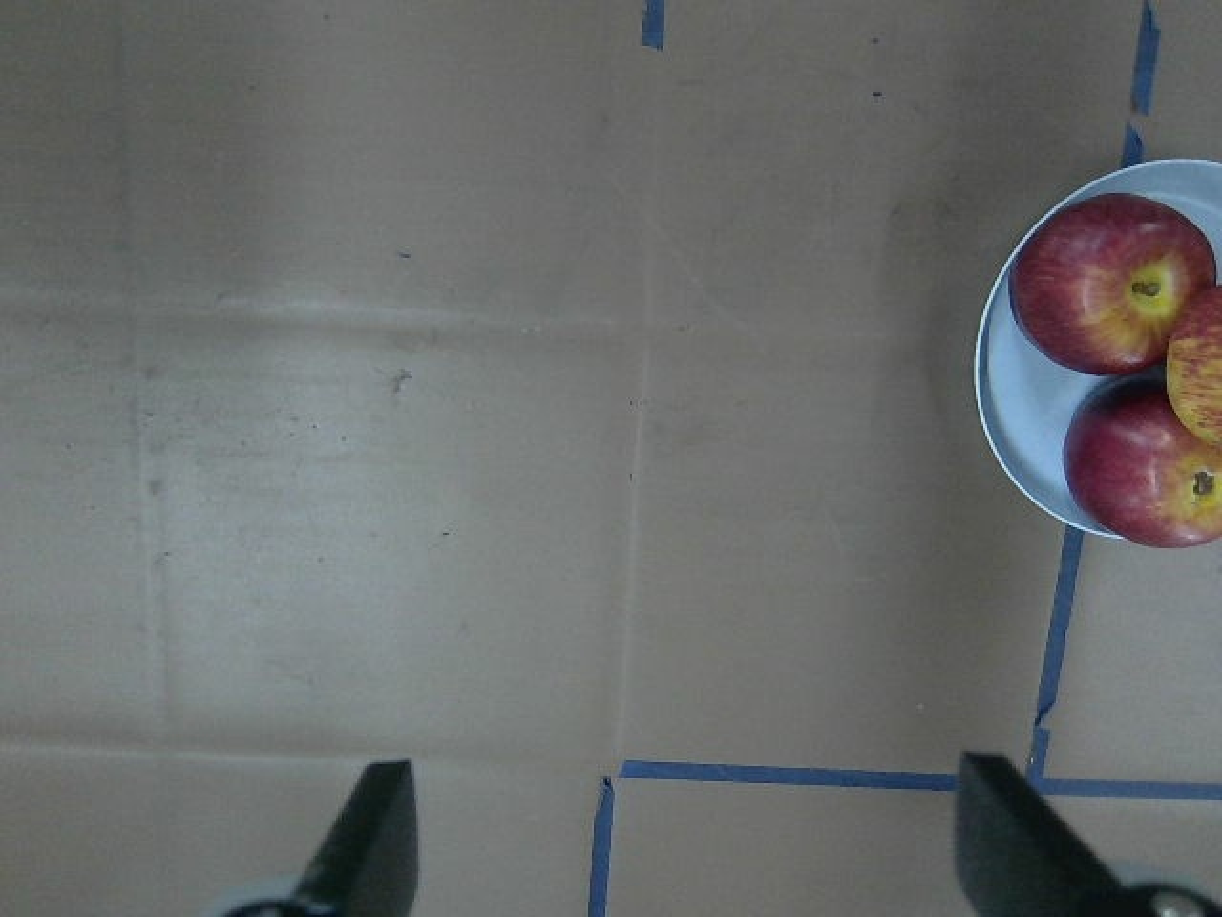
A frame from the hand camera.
Ignore everything else; how wide is the apple at pixel [1104, 276] in inches? About 2.7 inches
If I'm looking through this camera, how far away is the apple at pixel [1104, 276] in inches? About 14.5 inches
